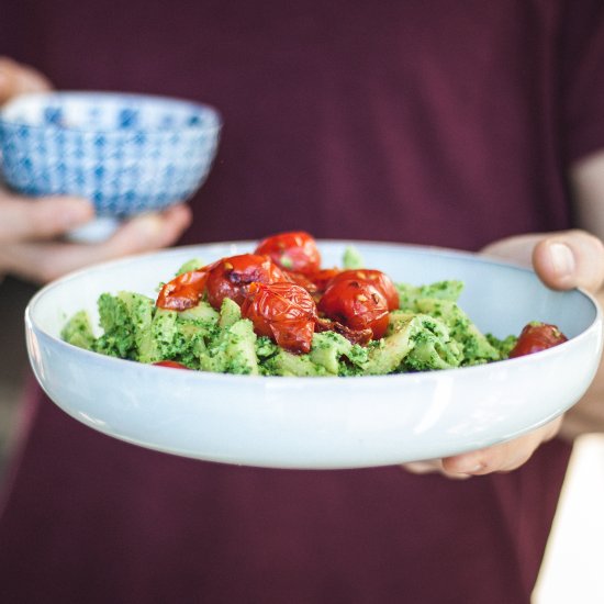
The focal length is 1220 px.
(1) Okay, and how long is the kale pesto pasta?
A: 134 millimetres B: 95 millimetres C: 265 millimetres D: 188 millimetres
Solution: D
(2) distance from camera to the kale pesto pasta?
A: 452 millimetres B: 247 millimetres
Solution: A
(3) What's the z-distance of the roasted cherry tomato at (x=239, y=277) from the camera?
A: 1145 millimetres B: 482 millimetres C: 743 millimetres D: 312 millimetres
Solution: B
